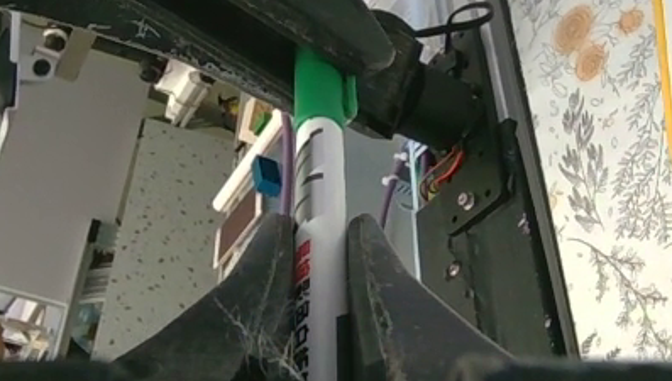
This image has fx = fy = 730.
1. What's the front-to-back distance from the surface at <660, 315> to the surface at <85, 256>, relative to the camera?
roughly 199 centimetres
2. distance camera the surface at <163, 346>
roughly 8 centimetres
3. How far is the surface at <337, 220> from me, looking through this camera?
roughly 13 centimetres
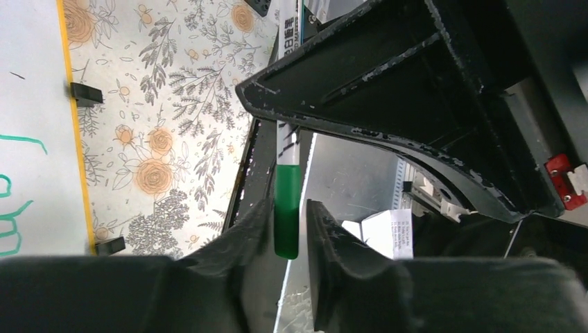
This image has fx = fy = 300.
4. What's the front-to-back distance from the surface at <355, 19> to the surface at <351, 143>, relative to the camera?
roughly 52 centimetres
5. distance camera the surface at <114, 95>
roughly 31 centimetres
6. How far is the surface at <508, 38> from me, looking through this camera?
roughly 10 centimetres
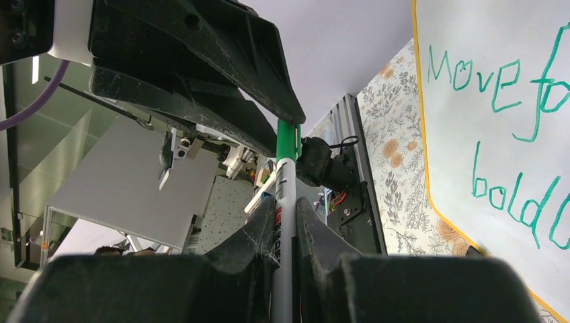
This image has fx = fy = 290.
7. What's the front-to-back distance from the surface at <300, 118> to the surface at <410, 62>, relative to the camera?
roughly 46 centimetres
8. distance camera the surface at <382, 46>
roughly 74 centimetres
9. How far is the surface at <116, 75> from me, looking through this camera?
roughly 17 centimetres
